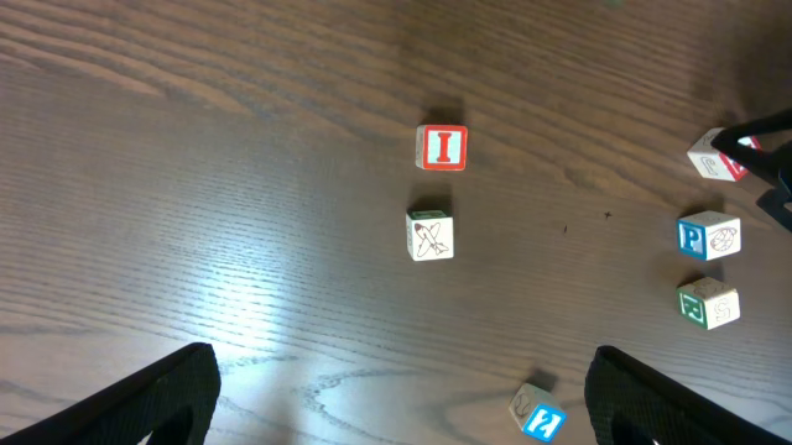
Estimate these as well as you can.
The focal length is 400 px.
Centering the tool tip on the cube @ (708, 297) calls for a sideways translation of 257 mm right.
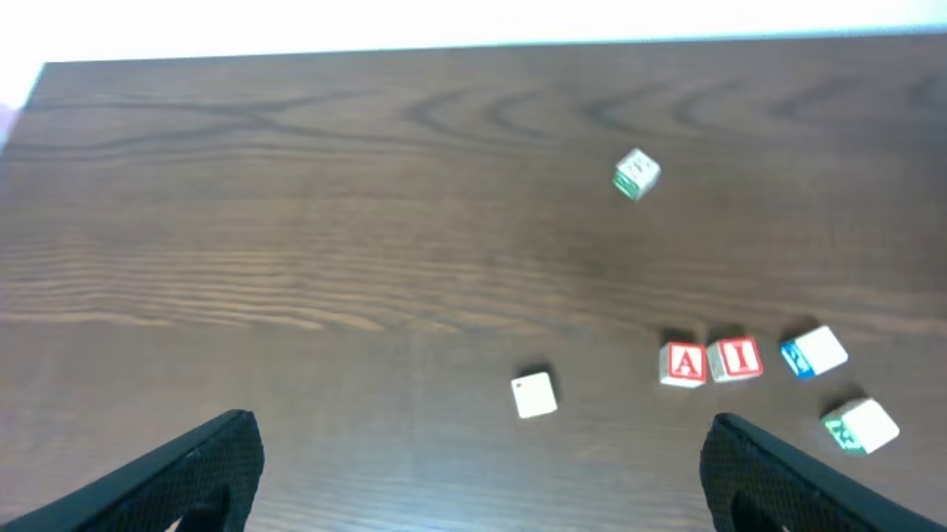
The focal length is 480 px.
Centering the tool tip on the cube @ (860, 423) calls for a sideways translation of 295 mm right.
